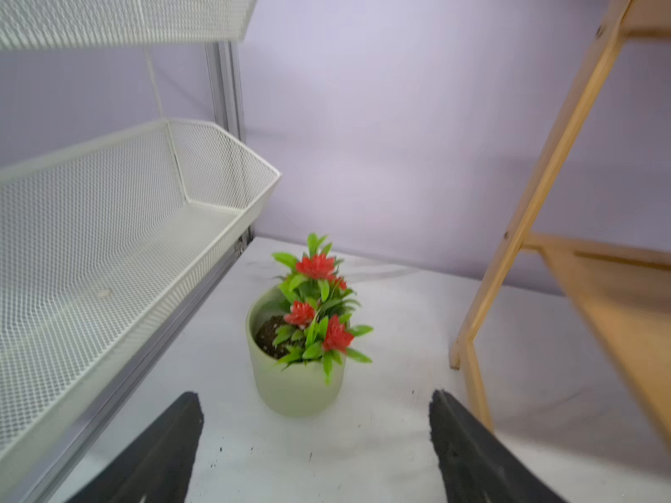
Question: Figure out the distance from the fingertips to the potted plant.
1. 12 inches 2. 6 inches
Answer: 2

